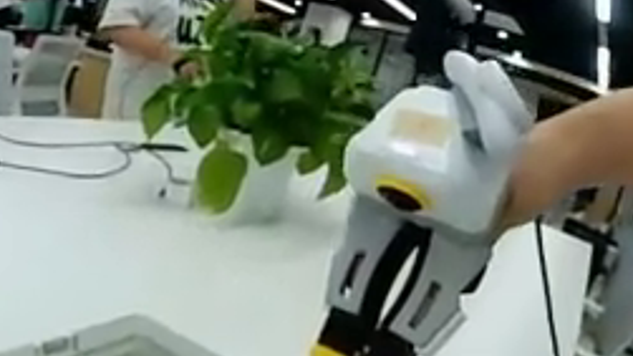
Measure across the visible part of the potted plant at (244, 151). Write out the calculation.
Real size ≈ 26.0 cm
Opposite edges: (223, 214), (283, 37)
Apparent size = √((283 - 223)² + (214 - 37)²) = 187 px
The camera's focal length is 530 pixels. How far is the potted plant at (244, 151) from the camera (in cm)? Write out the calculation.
Depth = focal length × real size / apparent size = 530 × 26.0 / 187 = 73.7 cm
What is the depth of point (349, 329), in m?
0.277
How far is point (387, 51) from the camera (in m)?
5.288
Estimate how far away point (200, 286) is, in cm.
51.9
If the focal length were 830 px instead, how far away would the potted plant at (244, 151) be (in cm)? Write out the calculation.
Depth = focal length × real size / apparent size = 830 × 26.0 / 187 = 115.4 cm
